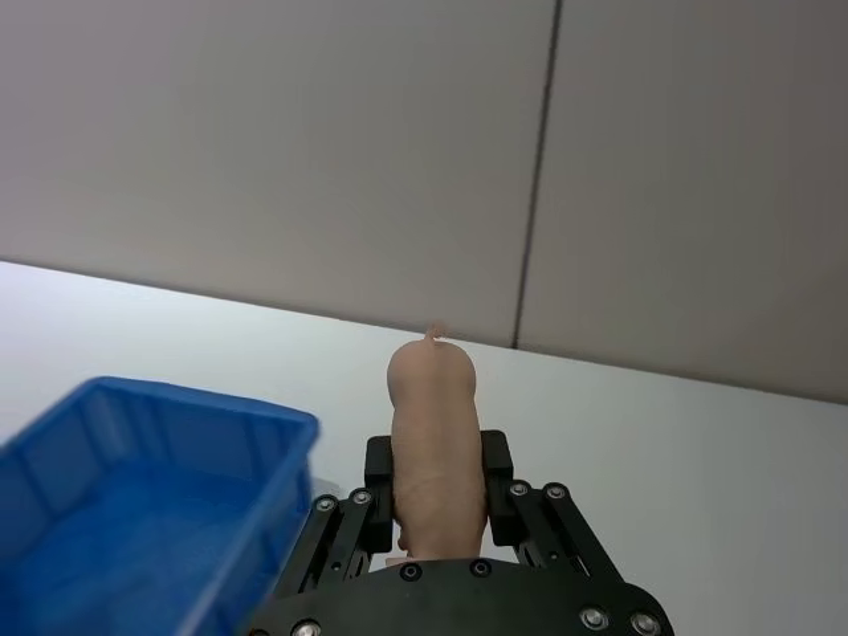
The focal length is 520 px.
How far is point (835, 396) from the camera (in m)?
0.48
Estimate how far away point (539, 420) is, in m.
0.45
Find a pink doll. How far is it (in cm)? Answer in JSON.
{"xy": [433, 439], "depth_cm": 15.9}
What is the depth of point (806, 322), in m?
0.46
